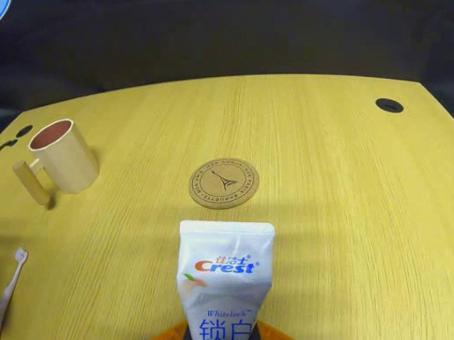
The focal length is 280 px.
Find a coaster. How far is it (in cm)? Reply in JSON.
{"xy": [223, 182], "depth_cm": 37.3}
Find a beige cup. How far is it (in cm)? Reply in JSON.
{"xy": [58, 147], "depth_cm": 34.7}
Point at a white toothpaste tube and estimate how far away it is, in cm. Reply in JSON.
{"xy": [231, 308], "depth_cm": 11.6}
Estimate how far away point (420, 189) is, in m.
0.321
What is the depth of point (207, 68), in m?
0.577
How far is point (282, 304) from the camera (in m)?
0.253
